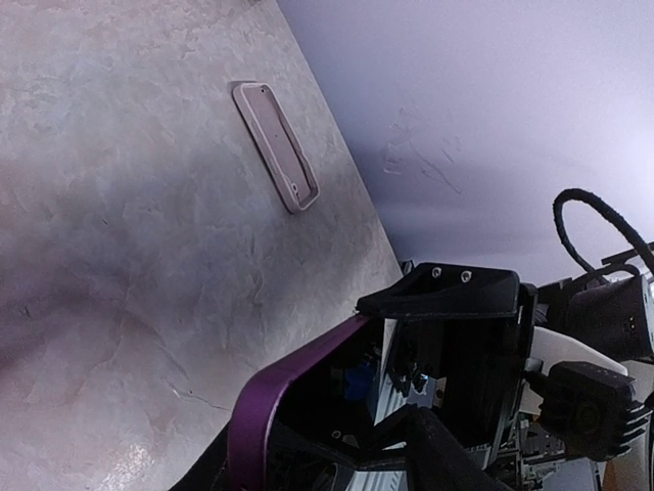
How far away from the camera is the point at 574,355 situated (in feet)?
0.484

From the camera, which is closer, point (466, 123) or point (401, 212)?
point (466, 123)

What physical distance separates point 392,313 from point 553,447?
4.018 metres

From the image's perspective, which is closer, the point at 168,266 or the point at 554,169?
the point at 168,266

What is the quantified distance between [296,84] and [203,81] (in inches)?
8.65

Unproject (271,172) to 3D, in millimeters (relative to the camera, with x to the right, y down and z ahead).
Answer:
(-59, -77, 369)

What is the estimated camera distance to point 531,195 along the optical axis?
61.5 centimetres

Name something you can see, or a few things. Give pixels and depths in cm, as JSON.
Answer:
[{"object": "pale pinkish phone case", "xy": [276, 146], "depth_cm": 39.3}]

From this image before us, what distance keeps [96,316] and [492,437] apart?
22.9 centimetres

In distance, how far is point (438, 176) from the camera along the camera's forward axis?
0.657 meters

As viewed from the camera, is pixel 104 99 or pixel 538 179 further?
pixel 538 179

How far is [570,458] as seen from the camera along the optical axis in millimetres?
2540

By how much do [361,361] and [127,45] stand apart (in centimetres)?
28.2

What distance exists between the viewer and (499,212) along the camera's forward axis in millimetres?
652

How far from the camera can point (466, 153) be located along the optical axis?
0.621 m

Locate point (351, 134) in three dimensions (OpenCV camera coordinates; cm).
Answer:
(4.4, -21.2, 66.8)

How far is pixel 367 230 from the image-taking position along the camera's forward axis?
0.570m

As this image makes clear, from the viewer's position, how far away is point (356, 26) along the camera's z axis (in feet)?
1.866
